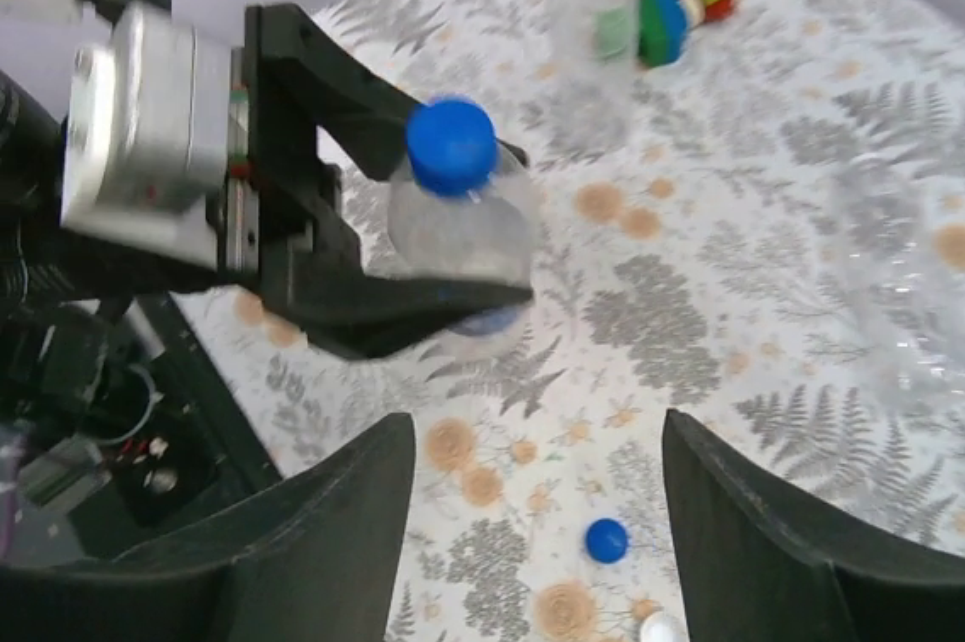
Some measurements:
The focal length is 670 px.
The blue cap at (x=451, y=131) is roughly 3 cm across.
